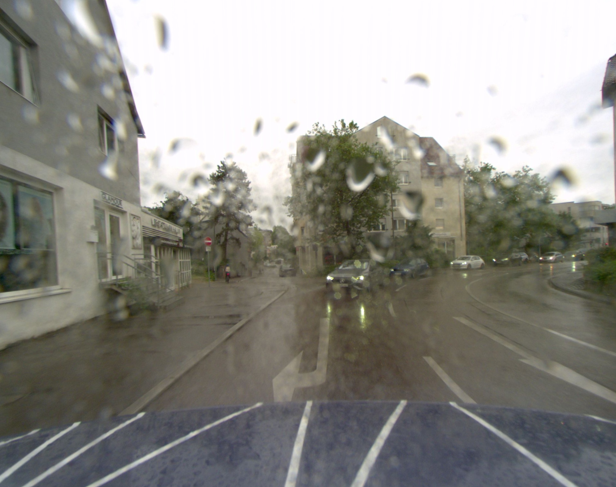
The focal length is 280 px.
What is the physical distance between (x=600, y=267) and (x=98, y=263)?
18646 millimetres

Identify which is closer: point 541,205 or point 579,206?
point 541,205

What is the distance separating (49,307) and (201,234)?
4010 cm

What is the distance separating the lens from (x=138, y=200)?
11157 mm

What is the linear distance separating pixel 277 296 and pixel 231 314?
4020 millimetres

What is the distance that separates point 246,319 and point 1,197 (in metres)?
5.34

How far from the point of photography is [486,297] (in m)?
11.5

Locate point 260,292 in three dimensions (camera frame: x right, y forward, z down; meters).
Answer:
(-2.40, 13.87, 2.48)

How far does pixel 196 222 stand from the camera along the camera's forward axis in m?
41.9

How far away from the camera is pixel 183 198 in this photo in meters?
44.0

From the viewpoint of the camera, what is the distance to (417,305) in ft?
31.8

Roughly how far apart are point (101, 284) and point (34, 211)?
2.87 m

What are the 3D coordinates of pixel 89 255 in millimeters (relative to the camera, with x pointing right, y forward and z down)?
(-5858, 7514, 343)

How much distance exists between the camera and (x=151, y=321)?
24.6 ft

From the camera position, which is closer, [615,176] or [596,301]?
[596,301]

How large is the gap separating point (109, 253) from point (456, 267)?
93.8ft

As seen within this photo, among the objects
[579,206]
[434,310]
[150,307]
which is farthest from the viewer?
[579,206]

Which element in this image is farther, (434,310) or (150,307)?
(434,310)

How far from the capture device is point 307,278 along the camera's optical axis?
25394 mm

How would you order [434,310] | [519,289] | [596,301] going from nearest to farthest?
[434,310] → [596,301] → [519,289]

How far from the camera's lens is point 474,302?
408 inches

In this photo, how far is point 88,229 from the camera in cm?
760

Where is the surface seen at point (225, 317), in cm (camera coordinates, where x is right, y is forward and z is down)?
(-232, 770, 209)
